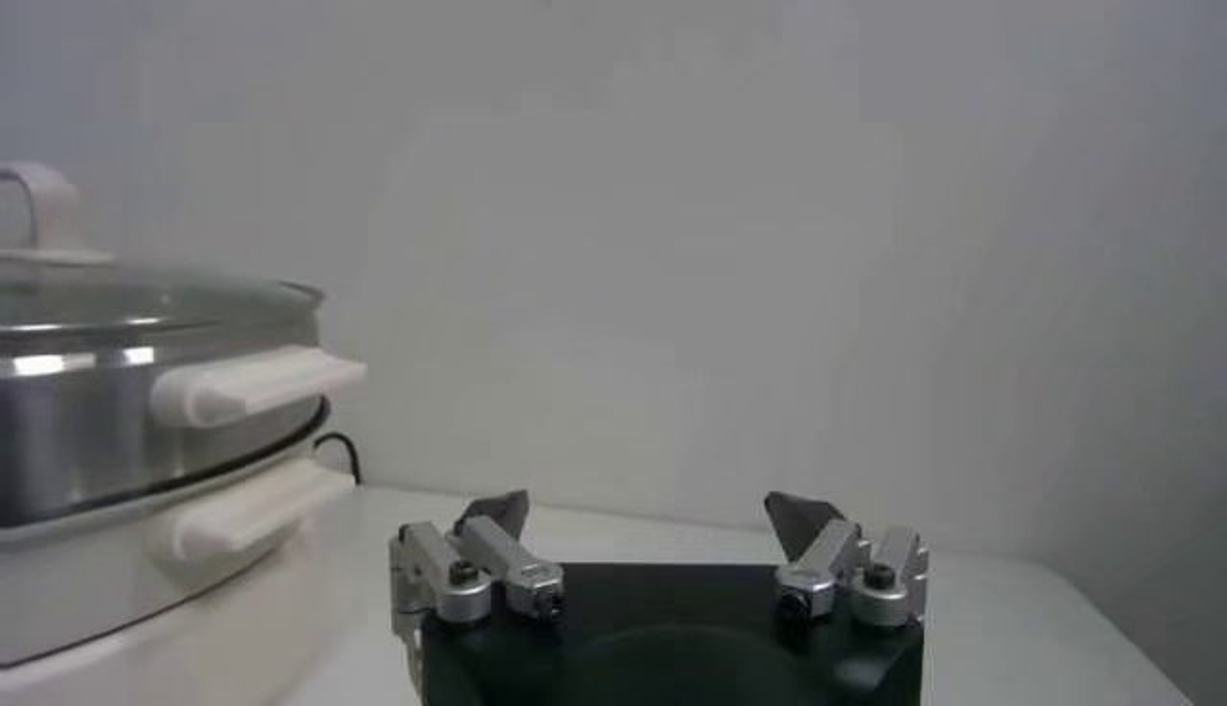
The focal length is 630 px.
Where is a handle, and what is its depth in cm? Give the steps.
Location: (206, 396)
Edge pixels: (153, 405), (366, 365)
Size in the image = √((366 - 153)² + (405 - 365)²) = 217 px
True size ≈ 9.4 cm
Depth = focal length × true size / size in the image = 630 × 9.4 / 217 = 27.3 cm
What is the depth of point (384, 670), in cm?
38.1
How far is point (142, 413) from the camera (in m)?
0.252
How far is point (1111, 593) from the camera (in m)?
0.550
